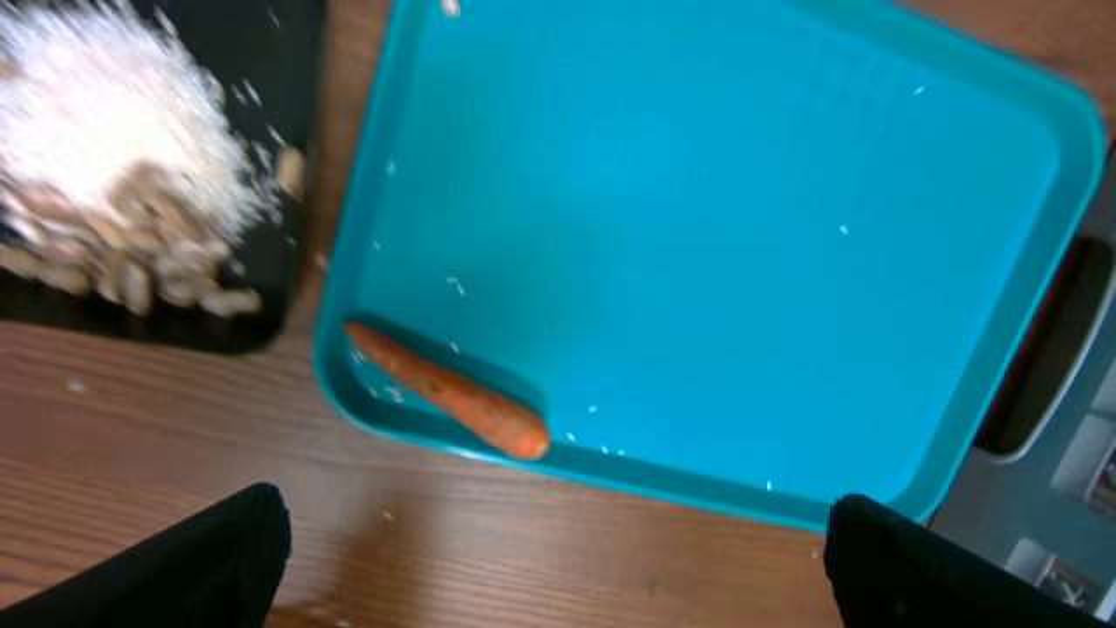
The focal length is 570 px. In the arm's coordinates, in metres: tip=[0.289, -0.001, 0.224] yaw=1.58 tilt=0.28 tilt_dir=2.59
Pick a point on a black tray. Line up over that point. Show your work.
Black tray: at (300, 88)
Going straight down, the gripper lands at: (495, 286)
Error right in the image ≈ -0.093 m
Error up in the image ≈ 0.102 m
Image right, in the arm's axes = (cos(yaw), sin(yaw)) = (cos(1.58), sin(1.58)) = (-0.009, 1.000)
Image up, in the arm's axes = (-sin(yaw), cos(yaw)) = (-1.000, -0.009)
Move = error right × image right + error up × image up = -0.093 × (-0.009, 1.000) + 0.102 × (-1.000, -0.009) = (-0.101, -0.094) m
New position = tip + move = (0.289, -0.001) + (-0.101, -0.094) = (0.188, -0.095) m
Distance to move = √((-0.101)² + (-0.094)²) = 0.138 m
Already lined up (within 0.02 m)? 0.138 ≥ 0.02, so no
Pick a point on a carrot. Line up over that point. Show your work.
Carrot: at (450, 388)
Going straight down, the gripper lands at: (495, 286)
Error right in the image ≈ -0.025 m
Error up in the image ≈ -0.051 m
Image right, in the arm's axes = (cos(yaw), sin(yaw)) = (cos(1.58), sin(1.58)) = (-0.009, 1.000)
Image up, in the arm's axes = (-sin(yaw), cos(yaw)) = (-1.000, -0.009)
Move = error right × image right + error up × image up = -0.025 × (-0.009, 1.000) + (-0.051) × (-1.000, -0.009) = (0.051, -0.025) m
New position = tip + move = (0.289, -0.001) + (0.051, -0.025) = (0.340, -0.026) m
Distance to move = √(0.051² + (-0.025)²) = 0.057 m
Already lined up (within 0.02 m)? 0.057 ≥ 0.02, so no
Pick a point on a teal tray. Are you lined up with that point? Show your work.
Teal tray: at (733, 208)
Going straight down, the gripper lands at: (495, 286)
Error right in the image ≈ 0.136 m
Error up in the image ≈ 0.044 m
Image right, in the arm's axes = (cos(yaw), sin(yaw)) = (cos(1.58), sin(1.58)) = (-0.009, 1.000)
Image up, in the arm's axes = (-sin(yaw), cos(yaw)) = (-1.000, -0.009)
Move = error right × image right + error up × image up = 0.136 × (-0.009, 1.000) + 0.044 × (-1.000, -0.009) = (-0.045, 0.136) m
New position = tip + move = (0.289, -0.001) + (-0.045, 0.136) = (0.244, 0.135) m
Distance to move = √((-0.045)² + 0.136²) = 0.143 m
Lined up (within 0.02 m)? 0.143 ≥ 0.02, so no
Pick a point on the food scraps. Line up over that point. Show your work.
Food scraps: at (121, 175)
Going straight down, the gripper lands at: (495, 286)
Error right in the image ≈ -0.179 m
Error up in the image ≈ 0.060 m
Image right, in the arm's axes = (cos(yaw), sin(yaw)) = (cos(1.58), sin(1.58)) = (-0.009, 1.000)
Image up, in the arm's axes = (-sin(yaw), cos(yaw)) = (-1.000, -0.009)
Move = error right × image right + error up × image up = -0.179 × (-0.009, 1.000) + 0.060 × (-1.000, -0.009) = (-0.058, -0.180) m
New position = tip + move = (0.289, -0.001) + (-0.058, -0.180) = (0.231, -0.181) m
Distance to move = √((-0.058)² + (-0.180)²) = 0.189 m
Already lined up (within 0.02 m)? 0.189 ≥ 0.02, so no
